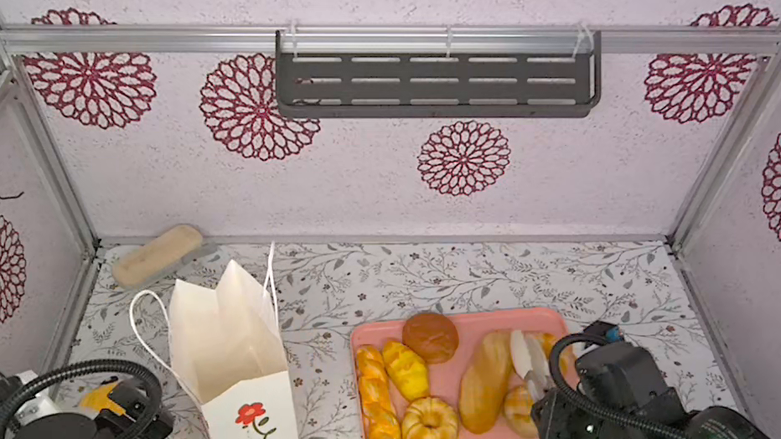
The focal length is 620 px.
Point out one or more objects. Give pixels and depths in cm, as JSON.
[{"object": "short twisted fake bread", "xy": [408, 369], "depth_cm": 100.6}]
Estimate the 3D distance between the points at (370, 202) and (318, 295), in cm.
22.0
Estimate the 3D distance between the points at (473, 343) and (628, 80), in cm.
50.4
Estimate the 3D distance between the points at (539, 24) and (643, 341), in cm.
55.6
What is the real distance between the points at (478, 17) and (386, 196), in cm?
37.6
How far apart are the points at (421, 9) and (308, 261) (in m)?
0.494
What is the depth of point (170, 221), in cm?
124.1
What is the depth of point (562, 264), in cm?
120.7
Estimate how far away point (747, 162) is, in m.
1.087
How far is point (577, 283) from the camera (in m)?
1.179
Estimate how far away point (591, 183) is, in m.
1.192
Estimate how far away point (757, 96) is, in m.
1.008
